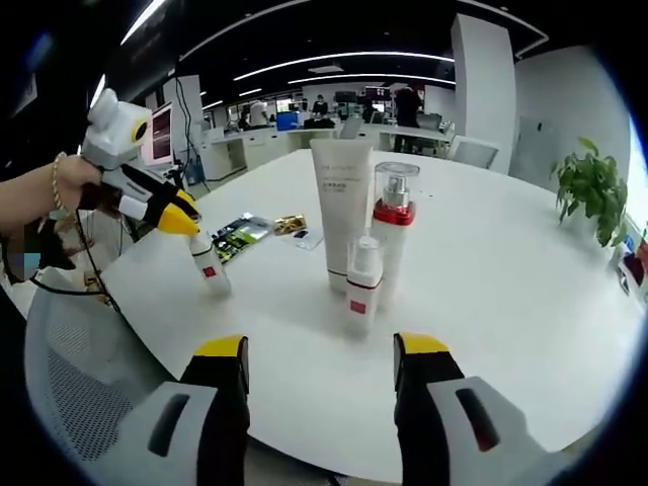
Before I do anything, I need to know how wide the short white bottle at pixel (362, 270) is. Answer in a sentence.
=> I'd say 1.1 inches.
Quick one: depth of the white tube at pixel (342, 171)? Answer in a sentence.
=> It's roughly 7.7 inches from the lens.
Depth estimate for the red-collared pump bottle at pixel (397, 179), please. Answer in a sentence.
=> It's about 6.8 inches away.
